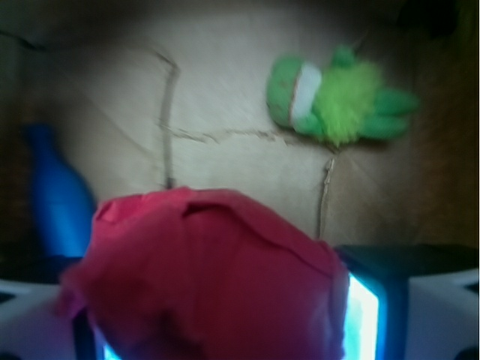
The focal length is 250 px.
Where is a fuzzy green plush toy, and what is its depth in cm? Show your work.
Location: (342, 104)
Edges: (271, 72), (400, 117)
Span in pixels = √((400 - 271)² + (117 - 72)²) = 137 px
Actual span ≈ 6.8 cm
Depth = focal length × actual span / span in pixels = 250 × 6.8 / 137 = 12.4 cm
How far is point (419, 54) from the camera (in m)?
0.128
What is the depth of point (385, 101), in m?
0.115
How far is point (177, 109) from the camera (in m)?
0.158
